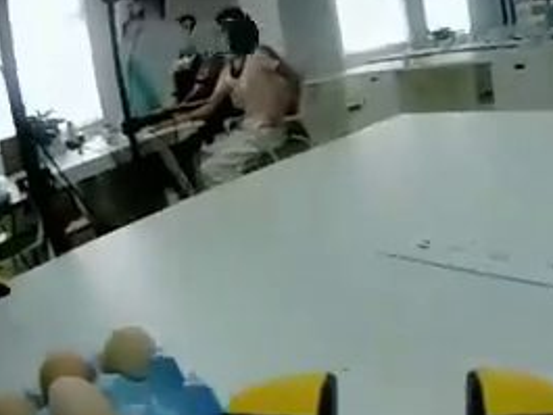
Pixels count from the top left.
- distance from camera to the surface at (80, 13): 390.8 cm
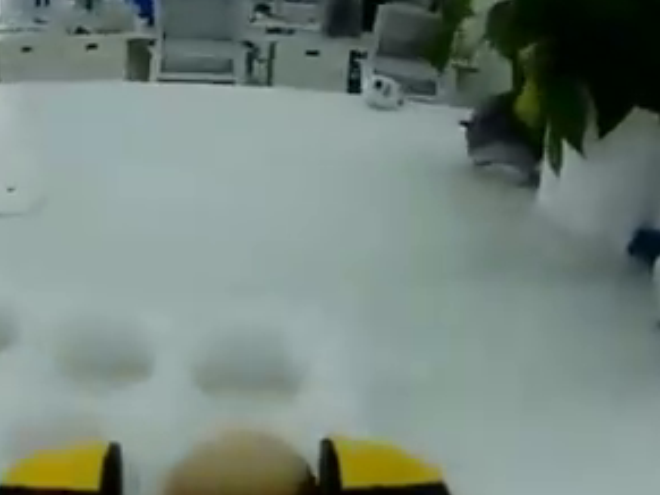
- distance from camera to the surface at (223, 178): 40.4 cm
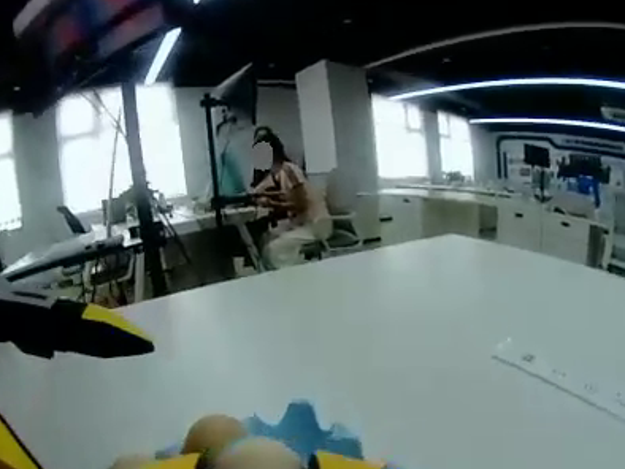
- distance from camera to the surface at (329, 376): 28.7 cm
